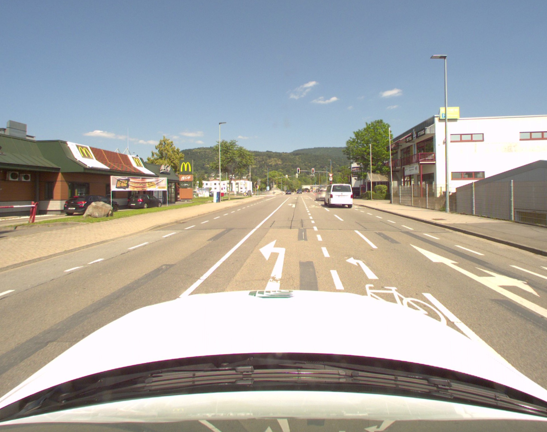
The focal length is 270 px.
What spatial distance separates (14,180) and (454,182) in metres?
37.8

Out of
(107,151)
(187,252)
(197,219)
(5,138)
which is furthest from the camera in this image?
(107,151)

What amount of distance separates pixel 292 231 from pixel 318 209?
10919 mm

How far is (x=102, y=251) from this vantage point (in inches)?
291

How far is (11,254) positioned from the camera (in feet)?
22.0

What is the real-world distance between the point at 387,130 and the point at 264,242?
36202 millimetres

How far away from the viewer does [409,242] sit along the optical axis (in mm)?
8055

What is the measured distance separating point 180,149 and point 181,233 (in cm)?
5045

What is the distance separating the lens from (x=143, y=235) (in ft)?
32.6

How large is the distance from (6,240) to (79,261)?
3980mm

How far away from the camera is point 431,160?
1141 inches

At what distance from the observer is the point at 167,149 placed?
176 feet

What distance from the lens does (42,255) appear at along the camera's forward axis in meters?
6.90

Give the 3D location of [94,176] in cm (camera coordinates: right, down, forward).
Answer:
(-1503, -327, 2233)

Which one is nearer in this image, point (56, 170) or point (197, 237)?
point (197, 237)

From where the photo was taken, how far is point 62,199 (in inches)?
764

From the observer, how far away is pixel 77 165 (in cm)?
1888

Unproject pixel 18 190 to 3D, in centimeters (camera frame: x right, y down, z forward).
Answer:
(-1732, -174, 1799)

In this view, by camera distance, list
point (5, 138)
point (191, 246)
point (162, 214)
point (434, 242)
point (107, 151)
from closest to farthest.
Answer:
point (191, 246) → point (434, 242) → point (162, 214) → point (5, 138) → point (107, 151)

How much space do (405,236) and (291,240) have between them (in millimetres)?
3850

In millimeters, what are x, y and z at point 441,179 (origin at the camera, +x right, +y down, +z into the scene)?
(17751, -3921, 28978)

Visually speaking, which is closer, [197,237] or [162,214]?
[197,237]

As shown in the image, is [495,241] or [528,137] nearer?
[495,241]
